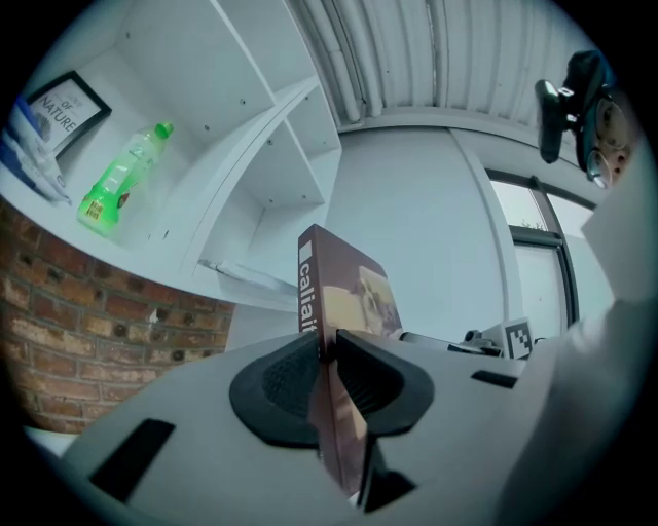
| distance camera to point (217,321) | 425 mm |
| range point (351,199) to point (422,257) | 495 mm |
| farther item, point (425,215) vs point (367,145) | Point (367,145) |
| farthest of point (351,199) and point (412,246) | Point (351,199) |
| farther from camera (point (422,257) vs point (305,371)) | Point (422,257) |
